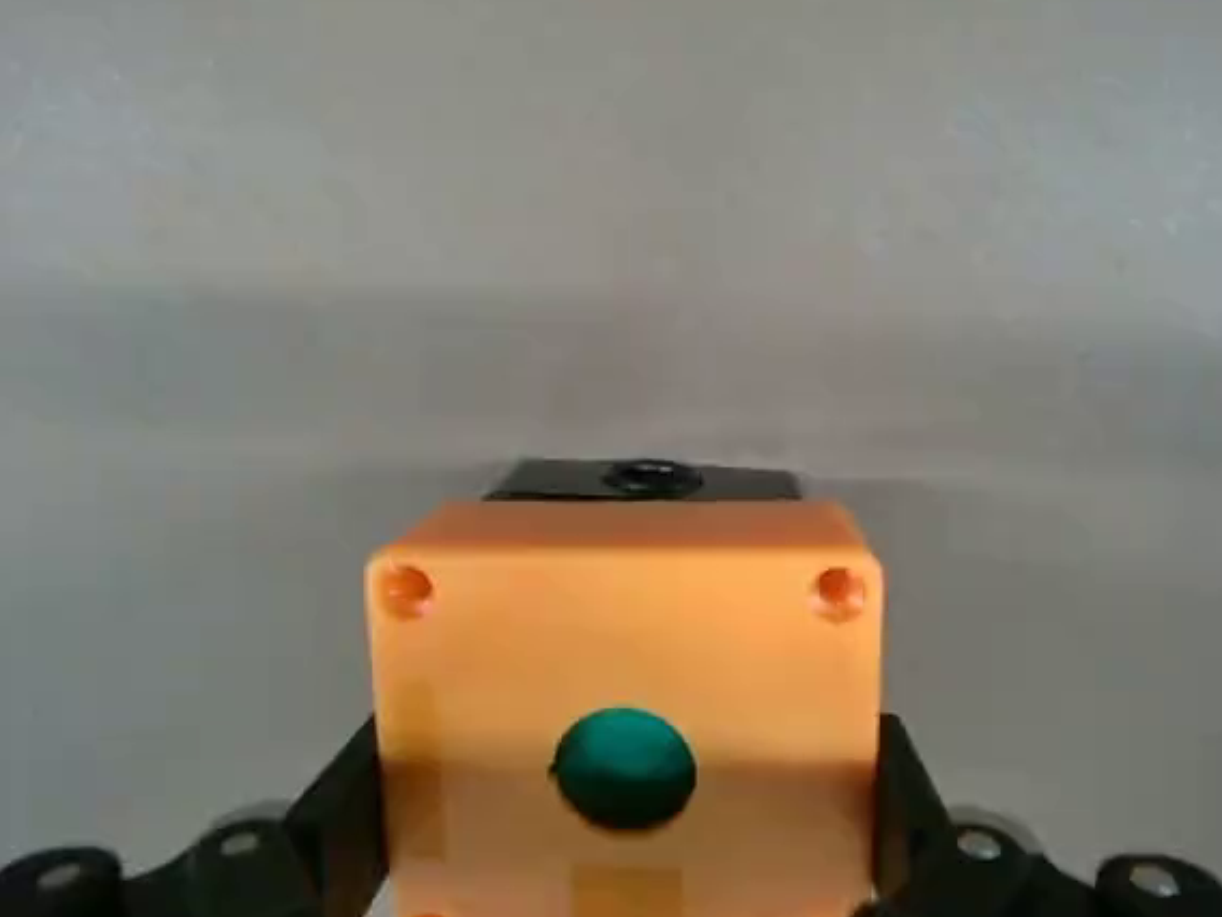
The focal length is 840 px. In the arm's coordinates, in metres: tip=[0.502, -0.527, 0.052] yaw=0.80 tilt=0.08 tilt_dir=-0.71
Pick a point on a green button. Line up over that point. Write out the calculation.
Green button: at (620, 767)
Going straight down, the gripper lands at: (641, 732)
Gap right in the picture ≈ -0.001 m
Gap up in the picture ≈ 0.009 m, after correcting for the viewing angle (in raw pixels, the point is below the landing spot)
Picture right, in the arm's axes = (cos(yaw), sin(yaw)) = (cos(0.80), sin(0.80)) = (0.697, 0.717)
Picture up, in the arm's axes = (-sin(yaw), cos(yaw)) = (-0.717, 0.697)
Move = gap right × picture right + gap up × picture up = -0.001 × (0.697, 0.717) + 0.009 × (-0.717, 0.697) = (-0.007, 0.006) m
New position = tip + move = (0.502, -0.527) + (-0.007, 0.006) = (0.495, -0.521) m
Length of the move = √((-0.007)² + 0.006²) = 0.009 m
Lined up already (within 0.02 m)? 0.009 < 0.02, so yes
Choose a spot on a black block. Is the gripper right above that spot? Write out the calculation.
Black block: at (642, 481)
Going straight down, the gripper lands at: (641, 732)
Gap right in the picture ≈ -0.002 m
Gap up in the picture ≈ 0.039 m
Picture right, in the arm's axes = (cos(yaw), sin(yaw)) = (cos(0.80), sin(0.80)) = (0.697, 0.717)
Picture up, in the arm's axes = (-sin(yaw), cos(yaw)) = (-0.717, 0.697)
Move = gap right × picture right + gap up × picture up = -0.002 × (0.697, 0.717) + 0.039 × (-0.717, 0.697) = (-0.029, 0.026) m
New position = tip + move = (0.502, -0.527) + (-0.029, 0.026) = (0.473, -0.501) m
Length of the move = √((-0.029)² + 0.026²) = 0.039 m
Lined up (within 0.02 m)? 0.039 ≥ 0.02, so no
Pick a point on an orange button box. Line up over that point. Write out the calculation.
Orange button box: at (624, 644)
Going straight down, the gripper lands at: (641, 732)
Gap right in the picture ≈ 0.000 m
Gap up in the picture ≈ 0.028 m
Picture right, in the arm's axes = (cos(yaw), sin(yaw)) = (cos(0.80), sin(0.80)) = (0.697, 0.717)
Picture up, in the arm's axes = (-sin(yaw), cos(yaw)) = (-0.717, 0.697)
Move = gap right × picture right + gap up × picture up = 0.000 × (0.697, 0.717) + 0.028 × (-0.717, 0.697) = (-0.020, 0.020) m
New position = tip + move = (0.502, -0.527) + (-0.020, 0.020) = (0.482, -0.507) m
Length of the move = √((-0.020)² + 0.020²) = 0.028 m
Lined up already (within 0.02 m)? 0.028 ≥ 0.02, so no
